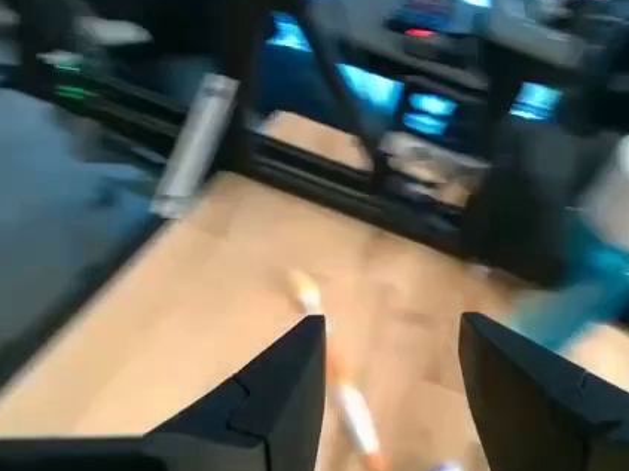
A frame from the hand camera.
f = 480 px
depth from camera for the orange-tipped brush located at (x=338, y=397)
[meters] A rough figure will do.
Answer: The camera is 0.37 m from the orange-tipped brush located at (x=338, y=397).
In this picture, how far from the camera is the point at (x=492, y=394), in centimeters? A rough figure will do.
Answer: 8 cm or so.
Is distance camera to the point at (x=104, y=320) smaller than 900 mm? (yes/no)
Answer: Yes.
